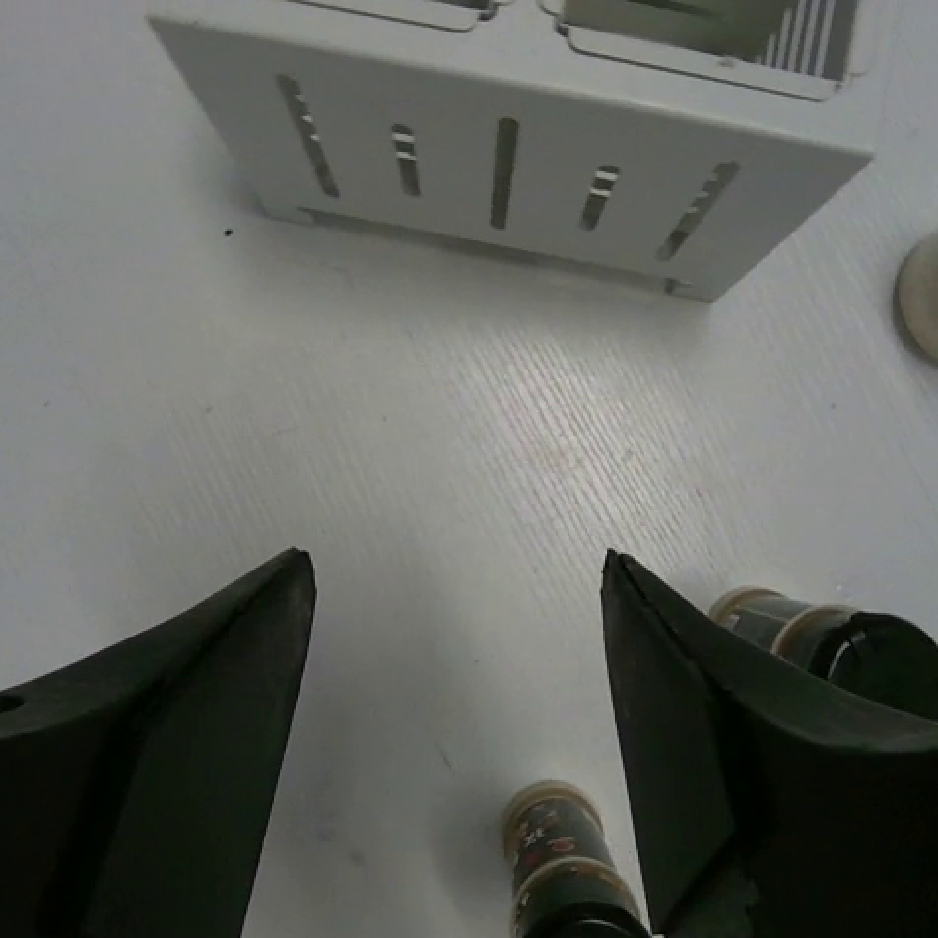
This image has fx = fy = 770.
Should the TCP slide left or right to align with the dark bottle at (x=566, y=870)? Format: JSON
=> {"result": "right"}
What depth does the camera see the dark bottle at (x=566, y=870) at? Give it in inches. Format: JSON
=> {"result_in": 9}
